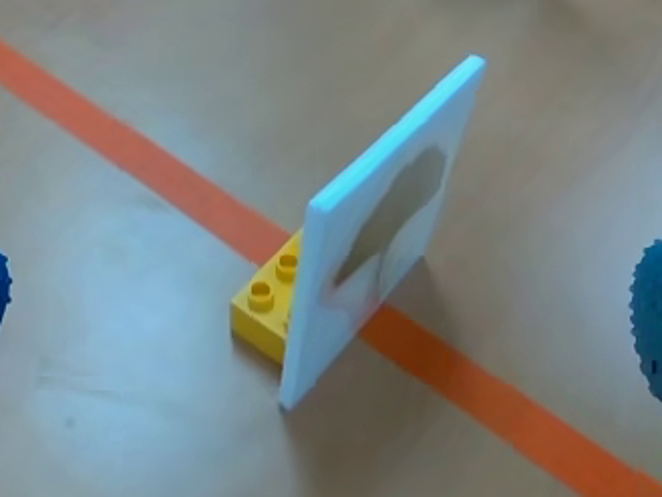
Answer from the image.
Input: How far does the camera sit from the card @ [383, 236]?
a. 0.259 metres b. 0.153 metres
Output: a
Input: Quick one: the point at [574, 161] nearer the lens than the point at [498, 421]?
a. Yes b. No
Output: b
Input: How far away from the viewer does the point at [552, 208] sit?
a. 0.351 metres b. 0.190 metres
Output: a
Input: Would the point at [260, 481] be farther from the viewpoint than the point at [278, 172]?
a. No b. Yes
Output: a
